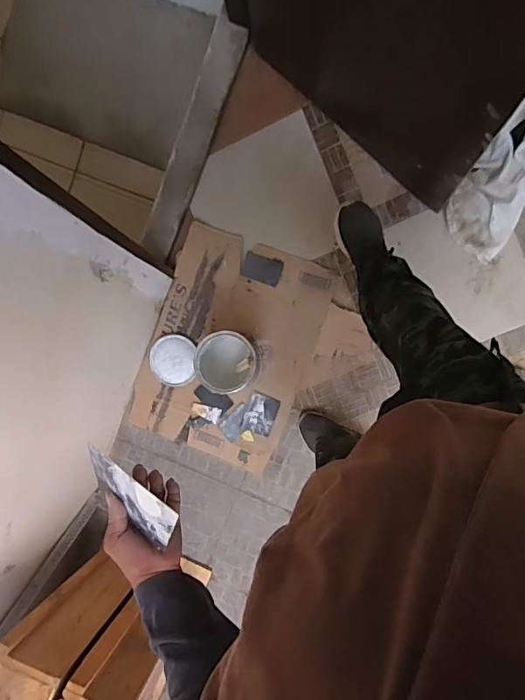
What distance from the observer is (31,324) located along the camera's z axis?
0.91m

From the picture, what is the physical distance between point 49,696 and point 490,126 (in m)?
1.43

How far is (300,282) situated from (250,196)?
31.1cm

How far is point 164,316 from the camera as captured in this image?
5.231ft

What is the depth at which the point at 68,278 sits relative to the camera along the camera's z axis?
0.98 m

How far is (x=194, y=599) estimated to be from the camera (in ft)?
1.74

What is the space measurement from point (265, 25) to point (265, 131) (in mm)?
251

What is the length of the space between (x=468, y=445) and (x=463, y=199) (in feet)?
4.17

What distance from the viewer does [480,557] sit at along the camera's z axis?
0.767 ft

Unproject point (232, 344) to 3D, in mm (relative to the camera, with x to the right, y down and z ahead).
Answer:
(-95, -2, 1503)

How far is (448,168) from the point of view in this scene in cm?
127.0

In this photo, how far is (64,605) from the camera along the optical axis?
1.14m

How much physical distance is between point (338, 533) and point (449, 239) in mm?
1356

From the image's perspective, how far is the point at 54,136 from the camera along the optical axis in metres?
1.87

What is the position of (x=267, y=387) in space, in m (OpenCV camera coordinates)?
(0.013, 0.131, 1.532)

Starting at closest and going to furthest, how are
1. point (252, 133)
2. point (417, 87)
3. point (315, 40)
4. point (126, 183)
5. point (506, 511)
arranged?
1. point (506, 511)
2. point (417, 87)
3. point (315, 40)
4. point (252, 133)
5. point (126, 183)

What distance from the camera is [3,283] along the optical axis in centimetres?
80.0

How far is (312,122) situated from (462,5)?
2.270 feet

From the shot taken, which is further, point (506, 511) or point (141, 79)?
point (141, 79)

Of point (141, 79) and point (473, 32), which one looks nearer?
point (473, 32)

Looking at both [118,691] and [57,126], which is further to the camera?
[57,126]

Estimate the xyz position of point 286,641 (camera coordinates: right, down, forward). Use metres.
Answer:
(0.013, 0.168, 0.257)

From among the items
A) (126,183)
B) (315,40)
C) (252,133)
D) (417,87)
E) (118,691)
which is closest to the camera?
(118,691)
